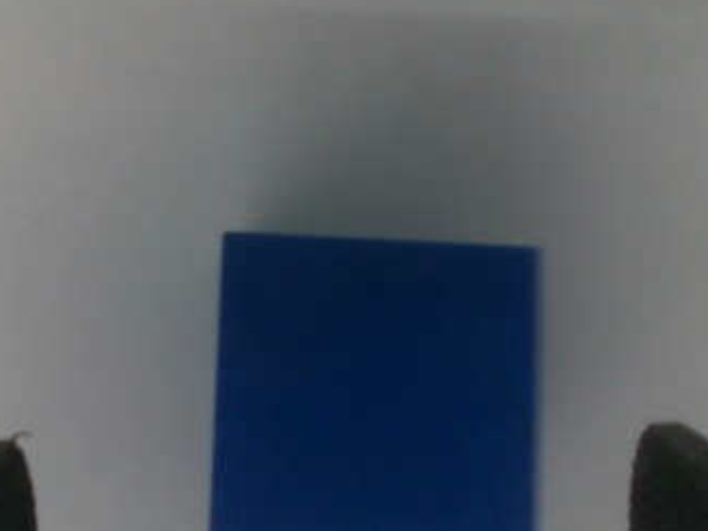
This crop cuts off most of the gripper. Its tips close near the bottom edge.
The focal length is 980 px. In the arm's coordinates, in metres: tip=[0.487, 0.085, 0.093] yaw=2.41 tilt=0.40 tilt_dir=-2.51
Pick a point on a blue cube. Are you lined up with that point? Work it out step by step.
Blue cube: pixel (376, 350)
Spot straight below the gripper: (303, 455)
Error right in the image ≈ 0.013 m
Error up in the image ≈ 0.017 m
Image right, in the arm's axes = (cos(yaw), sin(yaw)) = (cos(2.41), sin(2.41)) = (-0.744, 0.668)
Image up, in the arm's axes = (-sin(yaw), cos(yaw)) = (-0.668, -0.744)
Move = error right * image right + error up * image up = 0.013 * (-0.744, 0.668) + 0.017 * (-0.668, -0.744) = (-0.021, -0.004) m
Target = tip + move = (0.487, 0.085) + (-0.021, -0.004) = (0.466, 0.081) m
Distance to move = sqrt((-0.021)^2 + (-0.004)^2) = 0.021 m
Lined up (within 0.02 m)? 0.021 >= 0.02, so no
